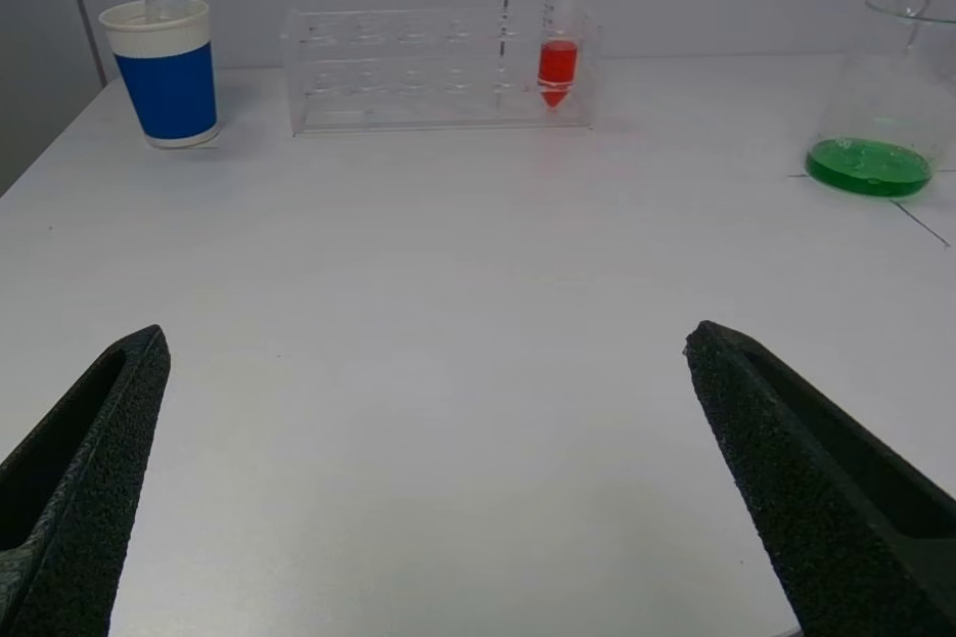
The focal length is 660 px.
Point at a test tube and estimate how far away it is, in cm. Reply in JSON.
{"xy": [560, 47], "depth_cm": 49.6}
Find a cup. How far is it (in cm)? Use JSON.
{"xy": [161, 49], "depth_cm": 47.8}
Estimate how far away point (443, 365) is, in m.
0.322
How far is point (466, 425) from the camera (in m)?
0.291
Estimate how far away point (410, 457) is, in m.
0.279
